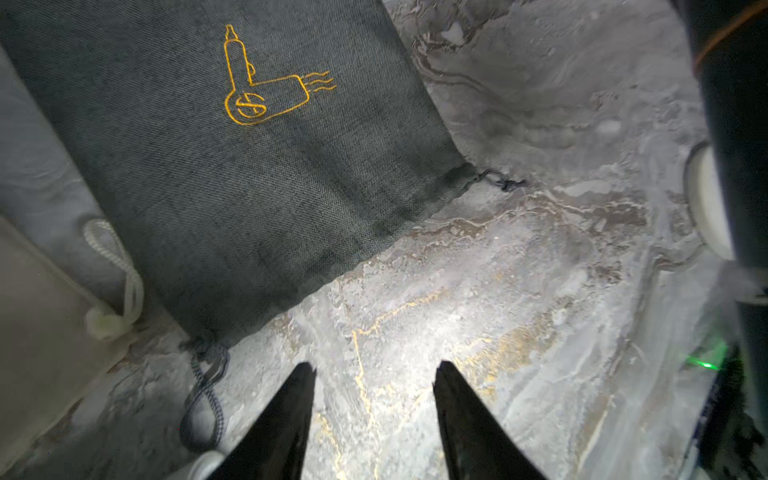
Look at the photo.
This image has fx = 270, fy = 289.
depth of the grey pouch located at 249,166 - 16 cm
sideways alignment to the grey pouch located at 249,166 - 8 cm left
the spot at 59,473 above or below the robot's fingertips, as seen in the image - below
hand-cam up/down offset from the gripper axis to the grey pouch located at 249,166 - 4 cm up
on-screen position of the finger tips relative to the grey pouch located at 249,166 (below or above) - below
